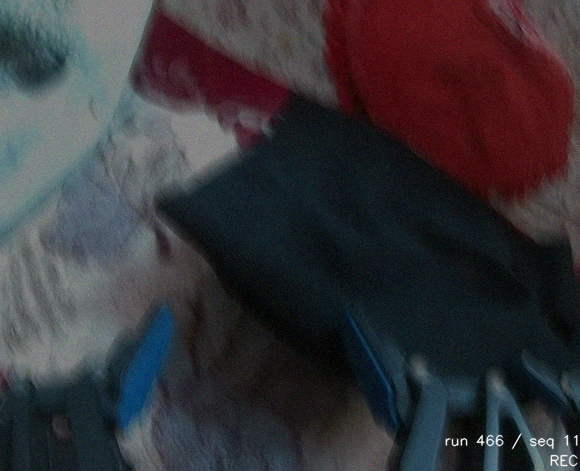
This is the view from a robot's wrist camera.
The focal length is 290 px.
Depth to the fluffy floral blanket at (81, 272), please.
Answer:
about 0.149 m
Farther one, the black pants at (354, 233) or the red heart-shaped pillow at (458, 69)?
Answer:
the red heart-shaped pillow
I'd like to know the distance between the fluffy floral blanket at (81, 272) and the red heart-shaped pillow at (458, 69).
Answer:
about 0.432 m
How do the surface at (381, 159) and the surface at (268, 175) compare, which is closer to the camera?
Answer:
the surface at (268, 175)
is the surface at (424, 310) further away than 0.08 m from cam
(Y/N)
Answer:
Y
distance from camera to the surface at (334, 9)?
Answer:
about 0.321 m
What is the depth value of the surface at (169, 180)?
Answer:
about 0.200 m
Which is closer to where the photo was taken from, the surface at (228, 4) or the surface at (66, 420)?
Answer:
the surface at (66, 420)
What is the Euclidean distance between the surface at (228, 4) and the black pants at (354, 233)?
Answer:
about 0.452 m
